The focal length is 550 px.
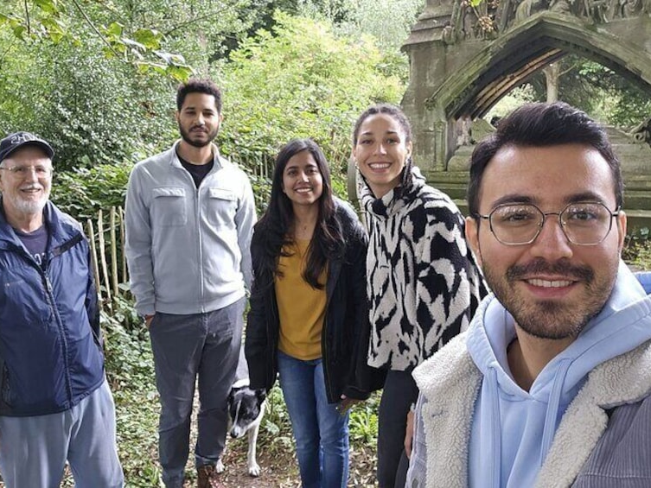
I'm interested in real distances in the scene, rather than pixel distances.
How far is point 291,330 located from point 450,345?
5.15 feet

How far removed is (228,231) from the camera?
3277 millimetres

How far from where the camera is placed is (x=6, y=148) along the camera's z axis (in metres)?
2.48

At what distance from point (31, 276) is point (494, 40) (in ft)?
27.2

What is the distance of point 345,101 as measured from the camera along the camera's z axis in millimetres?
13912

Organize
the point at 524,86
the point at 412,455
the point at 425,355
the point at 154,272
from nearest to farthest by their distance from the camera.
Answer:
the point at 412,455, the point at 425,355, the point at 154,272, the point at 524,86

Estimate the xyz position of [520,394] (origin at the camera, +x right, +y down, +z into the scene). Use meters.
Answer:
(0.39, 0.30, 1.11)

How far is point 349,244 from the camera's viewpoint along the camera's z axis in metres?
2.79

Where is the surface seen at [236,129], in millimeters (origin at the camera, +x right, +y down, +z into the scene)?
(-1507, -1930, 9290)

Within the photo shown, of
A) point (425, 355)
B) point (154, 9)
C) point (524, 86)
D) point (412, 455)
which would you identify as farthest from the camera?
point (524, 86)

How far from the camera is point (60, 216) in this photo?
8.61 feet

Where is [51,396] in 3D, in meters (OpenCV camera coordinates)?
(-1.20, 0.67, 2.39)

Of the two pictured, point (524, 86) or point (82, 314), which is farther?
point (524, 86)

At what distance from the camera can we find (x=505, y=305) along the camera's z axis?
1.14 metres

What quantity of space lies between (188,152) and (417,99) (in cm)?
707

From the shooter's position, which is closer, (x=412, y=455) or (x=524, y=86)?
(x=412, y=455)

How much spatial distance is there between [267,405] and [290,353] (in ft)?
5.41

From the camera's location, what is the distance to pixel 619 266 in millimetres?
1074

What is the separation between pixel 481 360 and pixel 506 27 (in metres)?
8.78

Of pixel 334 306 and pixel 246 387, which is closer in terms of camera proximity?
pixel 334 306

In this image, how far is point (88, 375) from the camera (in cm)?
257

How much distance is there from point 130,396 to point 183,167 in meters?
2.56

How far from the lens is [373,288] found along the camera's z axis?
2441mm
